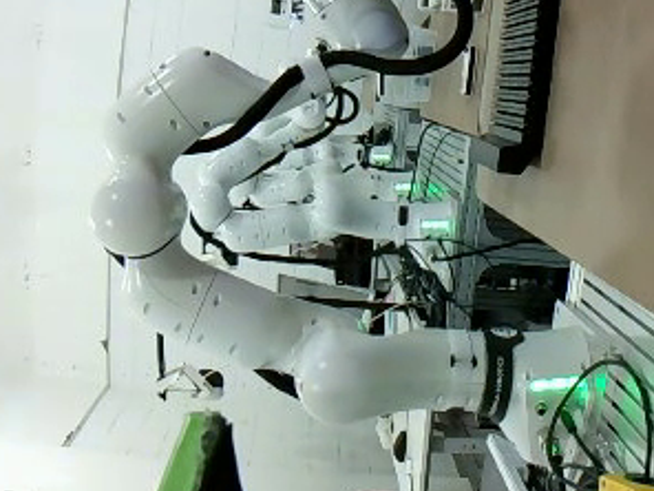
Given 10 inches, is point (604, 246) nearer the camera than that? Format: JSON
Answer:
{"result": false}
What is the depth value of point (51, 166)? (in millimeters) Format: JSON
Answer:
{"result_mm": 5471}
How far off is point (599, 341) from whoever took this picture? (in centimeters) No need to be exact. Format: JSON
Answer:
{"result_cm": 100}
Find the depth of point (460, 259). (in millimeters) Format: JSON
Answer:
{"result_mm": 2134}
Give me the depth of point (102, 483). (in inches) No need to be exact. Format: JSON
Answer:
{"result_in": 180}
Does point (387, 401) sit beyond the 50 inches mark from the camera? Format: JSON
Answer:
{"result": false}
